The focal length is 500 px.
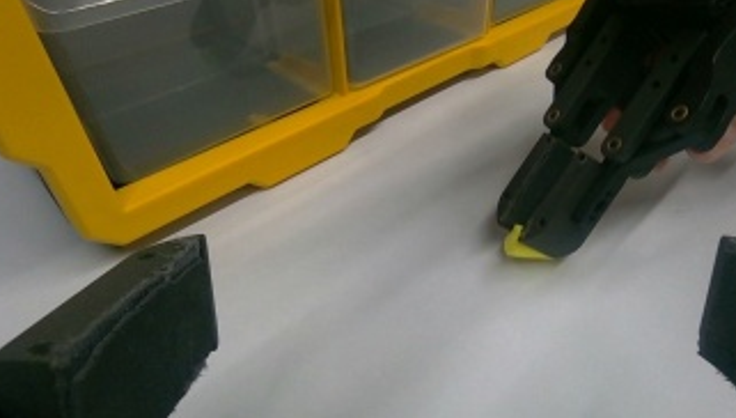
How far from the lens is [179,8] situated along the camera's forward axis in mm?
192

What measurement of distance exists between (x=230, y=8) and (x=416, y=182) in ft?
0.368

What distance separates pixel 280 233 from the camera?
22.7cm

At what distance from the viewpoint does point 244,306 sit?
19.6cm

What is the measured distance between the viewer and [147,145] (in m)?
0.211

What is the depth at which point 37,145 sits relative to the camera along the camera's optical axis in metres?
0.174

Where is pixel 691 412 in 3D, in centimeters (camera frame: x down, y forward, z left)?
(6.5, 14.9, -10.4)

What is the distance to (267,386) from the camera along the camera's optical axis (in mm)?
169

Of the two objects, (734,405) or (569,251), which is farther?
(569,251)

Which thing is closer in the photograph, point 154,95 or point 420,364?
point 420,364

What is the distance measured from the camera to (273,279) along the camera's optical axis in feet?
0.676

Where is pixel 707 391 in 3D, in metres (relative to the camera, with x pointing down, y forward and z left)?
(0.061, 0.154, -0.113)

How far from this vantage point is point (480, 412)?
15.6 cm

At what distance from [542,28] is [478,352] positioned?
10.58 inches

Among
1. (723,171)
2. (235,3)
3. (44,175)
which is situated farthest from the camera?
(723,171)

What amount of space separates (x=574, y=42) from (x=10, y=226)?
26.3cm

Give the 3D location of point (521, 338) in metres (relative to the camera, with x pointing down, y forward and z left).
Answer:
(0.047, 0.176, -0.056)

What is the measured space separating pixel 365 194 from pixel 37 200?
157 millimetres

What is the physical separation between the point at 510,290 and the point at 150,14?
168 millimetres

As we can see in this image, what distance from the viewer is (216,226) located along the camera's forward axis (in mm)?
233

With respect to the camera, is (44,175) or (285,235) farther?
(285,235)

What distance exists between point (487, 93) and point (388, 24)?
8.6 centimetres

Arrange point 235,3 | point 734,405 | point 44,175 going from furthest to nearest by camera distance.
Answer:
point 235,3, point 44,175, point 734,405
